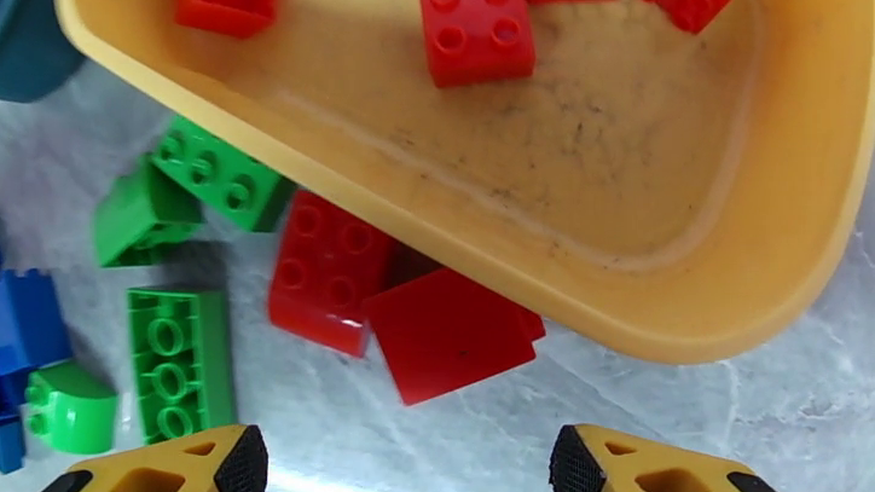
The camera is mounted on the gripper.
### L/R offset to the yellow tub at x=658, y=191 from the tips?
Right by 79 millimetres

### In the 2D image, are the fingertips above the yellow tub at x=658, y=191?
No

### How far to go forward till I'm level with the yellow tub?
76 millimetres

